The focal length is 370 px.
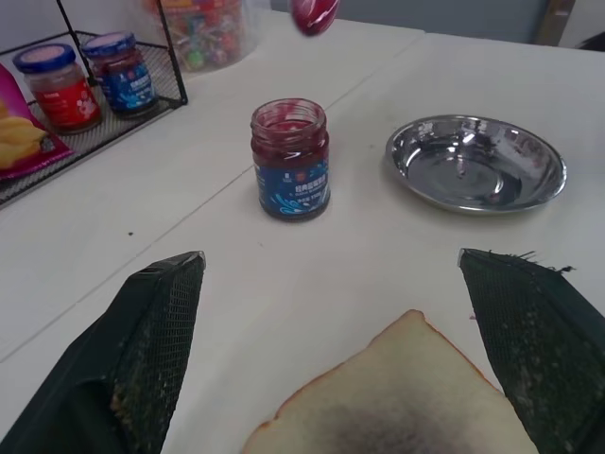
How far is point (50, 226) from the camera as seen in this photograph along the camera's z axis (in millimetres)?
308

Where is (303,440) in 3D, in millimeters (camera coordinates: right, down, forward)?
(1, 96, 169)

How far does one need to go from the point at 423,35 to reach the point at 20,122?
56.4 cm

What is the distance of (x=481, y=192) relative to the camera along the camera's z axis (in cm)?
30.3

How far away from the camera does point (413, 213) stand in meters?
0.292

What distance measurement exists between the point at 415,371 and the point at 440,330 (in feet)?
0.123

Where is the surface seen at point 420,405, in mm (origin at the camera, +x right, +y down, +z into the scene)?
(56, 84, 178)

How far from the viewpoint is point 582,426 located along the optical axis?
0.199 ft

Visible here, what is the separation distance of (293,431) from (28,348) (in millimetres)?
173

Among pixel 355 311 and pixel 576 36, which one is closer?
pixel 355 311

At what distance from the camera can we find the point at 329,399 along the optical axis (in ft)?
0.597

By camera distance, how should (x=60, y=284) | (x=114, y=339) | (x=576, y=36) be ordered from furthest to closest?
(x=576, y=36)
(x=60, y=284)
(x=114, y=339)

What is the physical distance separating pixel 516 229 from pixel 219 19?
1.517 ft

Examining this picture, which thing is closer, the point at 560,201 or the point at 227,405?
the point at 227,405

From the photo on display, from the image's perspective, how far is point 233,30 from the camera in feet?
1.748

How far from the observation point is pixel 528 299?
0.073 metres

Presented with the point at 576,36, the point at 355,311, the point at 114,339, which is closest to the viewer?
the point at 114,339

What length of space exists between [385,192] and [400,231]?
48mm

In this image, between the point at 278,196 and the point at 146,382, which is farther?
the point at 278,196

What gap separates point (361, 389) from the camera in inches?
7.28

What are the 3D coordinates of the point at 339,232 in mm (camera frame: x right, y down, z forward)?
(28, 2, 281)

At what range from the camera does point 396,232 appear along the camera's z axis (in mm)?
278

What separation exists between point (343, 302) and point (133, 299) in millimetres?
178
